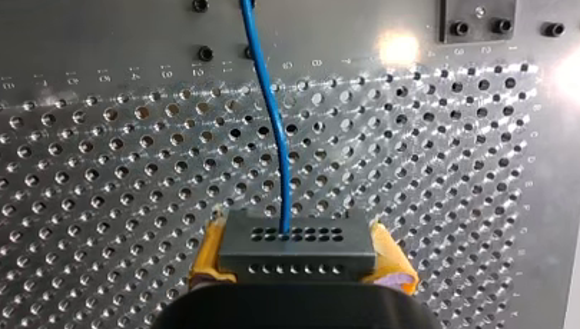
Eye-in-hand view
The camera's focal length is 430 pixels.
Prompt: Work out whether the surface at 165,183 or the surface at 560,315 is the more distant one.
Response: surface at 560,315

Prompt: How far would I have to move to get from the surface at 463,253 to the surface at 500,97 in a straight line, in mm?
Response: 126

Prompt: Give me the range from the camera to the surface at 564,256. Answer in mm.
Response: 360

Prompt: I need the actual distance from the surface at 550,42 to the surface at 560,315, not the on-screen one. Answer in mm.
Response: 236

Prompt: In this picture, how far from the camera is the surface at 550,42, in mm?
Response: 308

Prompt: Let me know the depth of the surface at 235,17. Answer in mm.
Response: 282

